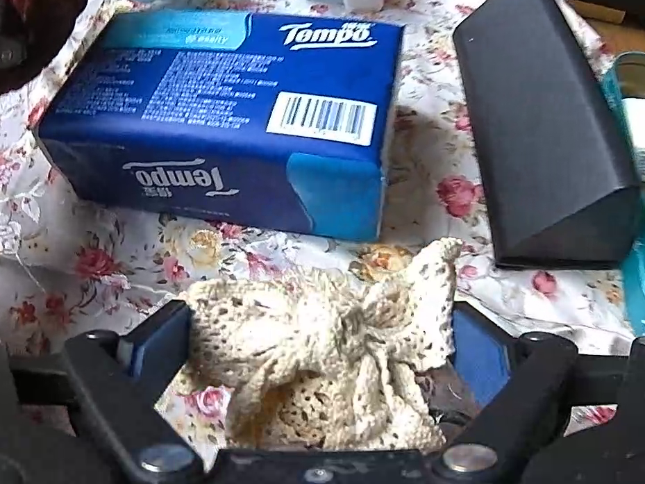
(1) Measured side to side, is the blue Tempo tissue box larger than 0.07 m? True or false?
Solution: True
